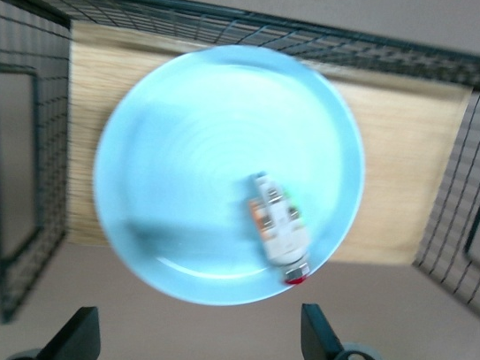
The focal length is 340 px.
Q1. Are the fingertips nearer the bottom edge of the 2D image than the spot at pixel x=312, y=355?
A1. no

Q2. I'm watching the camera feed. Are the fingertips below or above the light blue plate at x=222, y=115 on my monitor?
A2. below

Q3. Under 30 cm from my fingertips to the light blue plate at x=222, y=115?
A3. yes

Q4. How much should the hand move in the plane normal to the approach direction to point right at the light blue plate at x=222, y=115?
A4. right 0.9 cm; up 10.2 cm

